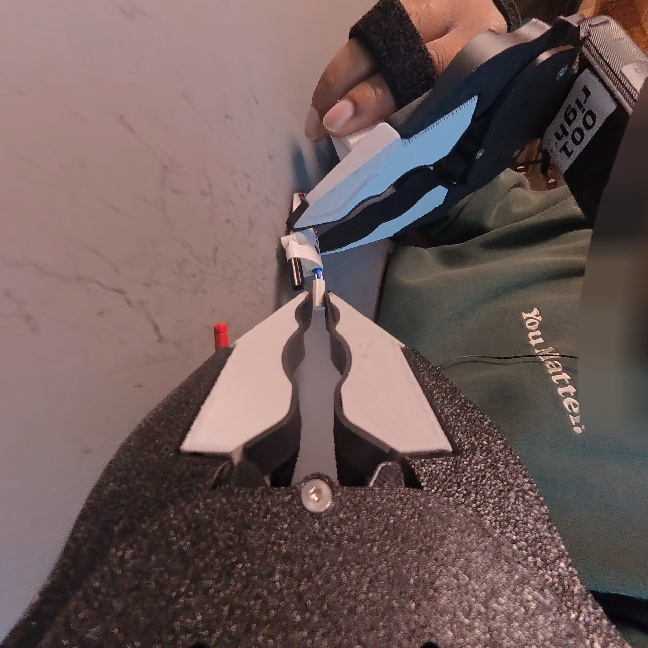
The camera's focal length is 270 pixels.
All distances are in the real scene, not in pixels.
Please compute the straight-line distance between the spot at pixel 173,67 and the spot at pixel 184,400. 0.110 m
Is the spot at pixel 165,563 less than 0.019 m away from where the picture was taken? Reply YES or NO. NO
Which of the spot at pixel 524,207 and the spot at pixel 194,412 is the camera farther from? the spot at pixel 524,207
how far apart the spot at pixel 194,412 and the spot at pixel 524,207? 0.421 m
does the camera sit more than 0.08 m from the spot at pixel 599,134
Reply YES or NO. YES
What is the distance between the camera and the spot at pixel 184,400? 0.076 m
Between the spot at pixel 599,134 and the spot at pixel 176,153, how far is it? 0.192 m
